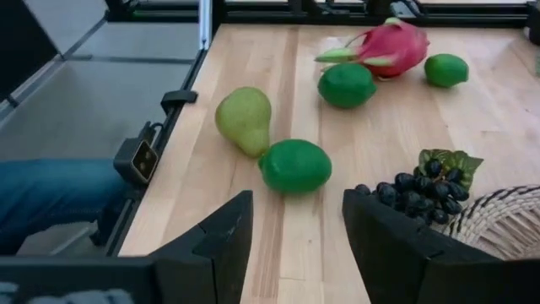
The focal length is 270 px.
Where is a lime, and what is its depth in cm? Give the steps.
Position in the image: (348, 88)
Edges: (329, 102), (364, 68)
Span in pixels = sqrt((364 - 329)^2 + (102 - 68)^2) = 49 px
Real span: about 7.1 cm
Distance from the camera = focal length * real span / span in pixels = 270 * 7.1 / 49 = 39.1 cm
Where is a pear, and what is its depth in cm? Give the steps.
Position in the image: (245, 109)
Edges: (226, 97), (269, 140)
Span in pixels = sqrt((269 - 226)^2 + (140 - 97)^2) = 61 px
Real span: about 8.1 cm
Distance from the camera = focal length * real span / span in pixels = 270 * 8.1 / 61 = 35.9 cm
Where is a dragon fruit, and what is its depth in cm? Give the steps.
Position in the image: (391, 51)
Edges: (363, 33), (387, 78)
Span in pixels = sqrt((387 - 363)^2 + (78 - 33)^2) = 51 px
Real span: about 8.6 cm
Distance from the camera = focal length * real span / span in pixels = 270 * 8.6 / 51 = 45.5 cm
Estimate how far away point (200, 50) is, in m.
0.559
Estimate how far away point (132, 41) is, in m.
2.156
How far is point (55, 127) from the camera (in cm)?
158.7
